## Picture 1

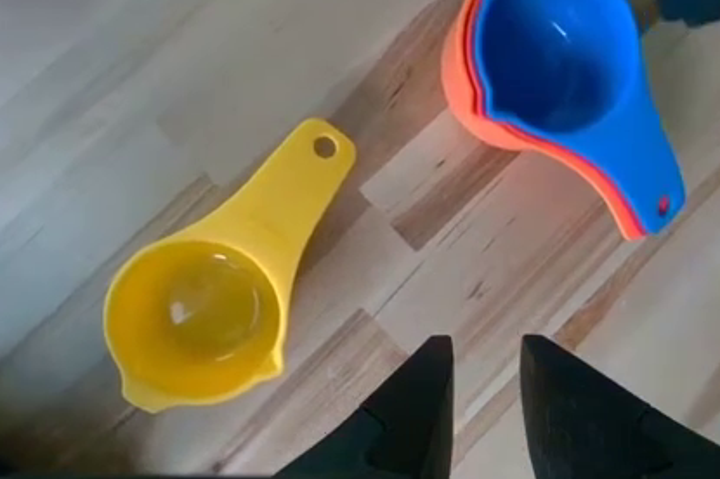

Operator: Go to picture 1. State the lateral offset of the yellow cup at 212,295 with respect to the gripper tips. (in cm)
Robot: left by 12.0
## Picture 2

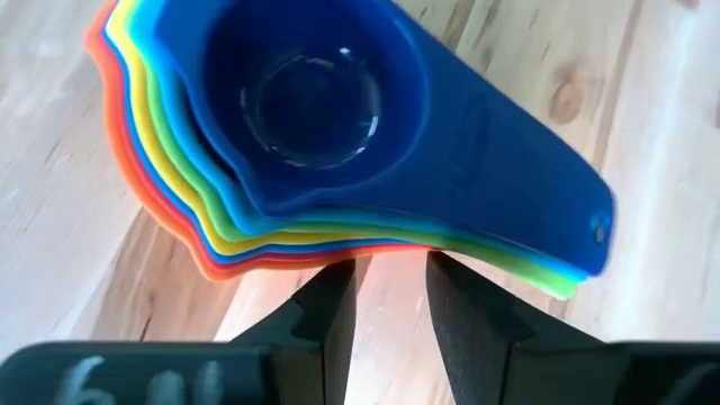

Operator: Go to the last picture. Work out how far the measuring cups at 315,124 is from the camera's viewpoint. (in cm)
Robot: 11.7
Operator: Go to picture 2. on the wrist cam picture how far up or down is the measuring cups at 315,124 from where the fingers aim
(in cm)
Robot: up by 4.0
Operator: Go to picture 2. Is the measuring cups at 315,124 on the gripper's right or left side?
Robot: left
